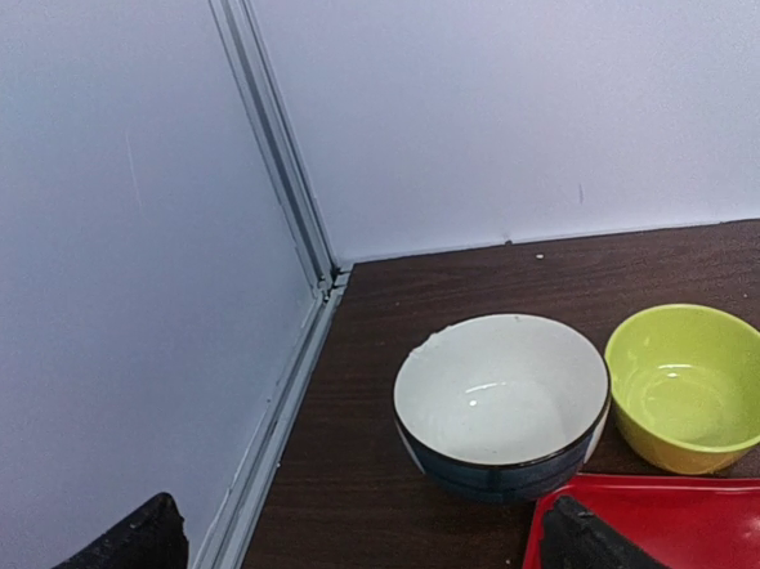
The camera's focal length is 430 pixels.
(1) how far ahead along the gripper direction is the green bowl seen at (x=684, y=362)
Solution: Approximately 0.134 metres.
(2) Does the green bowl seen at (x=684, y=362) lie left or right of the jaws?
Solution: Right.
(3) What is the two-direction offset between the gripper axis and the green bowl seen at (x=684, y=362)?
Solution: Right: 0.216 metres, down: 0.046 metres.
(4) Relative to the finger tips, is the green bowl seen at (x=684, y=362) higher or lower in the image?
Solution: Higher.
